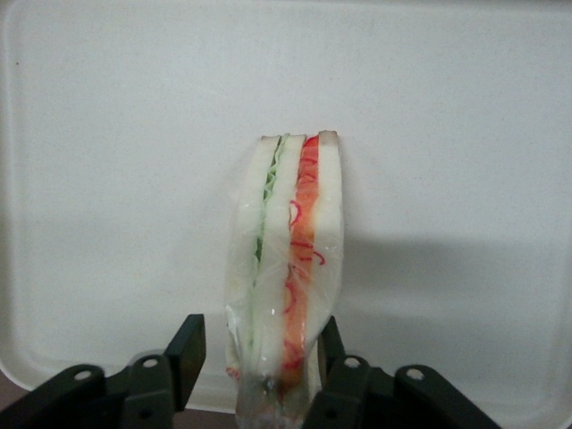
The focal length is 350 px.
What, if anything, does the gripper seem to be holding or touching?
The wrapped sandwich
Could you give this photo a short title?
Wrapped sandwich between gripper fingers
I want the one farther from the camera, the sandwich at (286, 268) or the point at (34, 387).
The point at (34, 387)
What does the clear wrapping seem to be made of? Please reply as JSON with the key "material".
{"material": "plastic"}
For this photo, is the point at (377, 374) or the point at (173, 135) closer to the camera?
The point at (377, 374)
